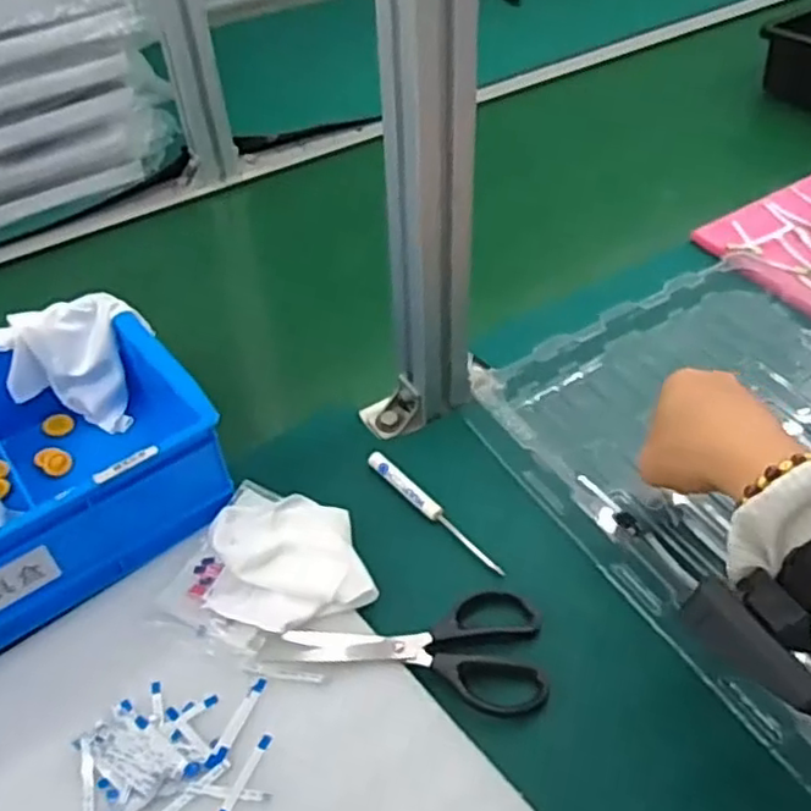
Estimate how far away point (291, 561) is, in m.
0.494
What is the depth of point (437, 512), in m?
0.538
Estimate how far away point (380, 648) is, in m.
0.467
